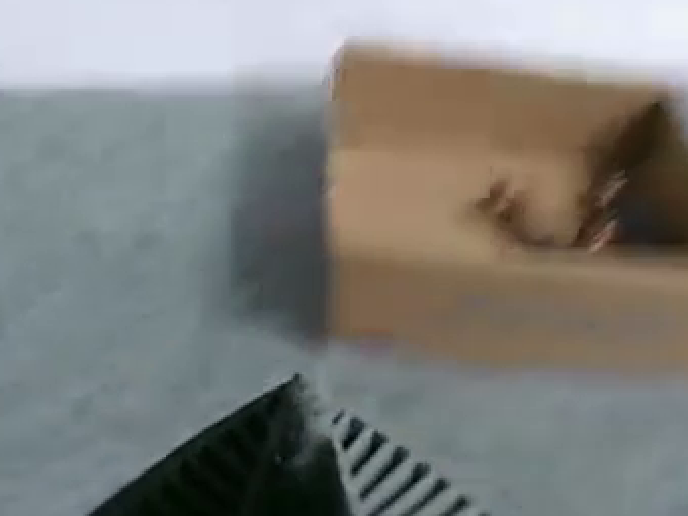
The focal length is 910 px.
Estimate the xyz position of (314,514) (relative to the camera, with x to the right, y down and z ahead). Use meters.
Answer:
(-0.004, 0.033, 0.116)

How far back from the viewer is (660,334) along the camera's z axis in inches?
12.51

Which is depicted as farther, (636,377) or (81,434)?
(636,377)

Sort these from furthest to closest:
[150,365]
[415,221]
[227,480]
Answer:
1. [415,221]
2. [150,365]
3. [227,480]

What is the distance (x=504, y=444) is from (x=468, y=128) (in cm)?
17.9

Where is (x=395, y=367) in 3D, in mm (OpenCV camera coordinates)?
(19, 39, 328)

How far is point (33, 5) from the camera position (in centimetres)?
43.2

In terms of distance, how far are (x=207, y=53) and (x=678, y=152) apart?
0.23m

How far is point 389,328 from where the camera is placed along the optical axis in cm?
31.9

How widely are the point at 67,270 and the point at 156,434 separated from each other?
0.295 feet

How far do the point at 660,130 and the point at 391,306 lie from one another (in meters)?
0.18

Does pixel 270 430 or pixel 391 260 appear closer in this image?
pixel 270 430

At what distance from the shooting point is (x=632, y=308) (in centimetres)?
31.0

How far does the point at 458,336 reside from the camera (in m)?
0.32

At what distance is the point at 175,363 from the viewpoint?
0.32 m

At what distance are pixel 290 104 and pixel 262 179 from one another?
0.07 m

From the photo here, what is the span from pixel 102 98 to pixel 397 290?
0.22 meters

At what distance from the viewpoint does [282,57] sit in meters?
0.48

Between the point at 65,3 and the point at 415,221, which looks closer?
the point at 415,221

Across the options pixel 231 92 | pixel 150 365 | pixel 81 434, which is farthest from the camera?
pixel 231 92

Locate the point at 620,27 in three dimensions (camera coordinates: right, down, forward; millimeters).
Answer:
(157, -131, 516)

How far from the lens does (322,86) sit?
49.4 centimetres

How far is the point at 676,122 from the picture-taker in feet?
1.33
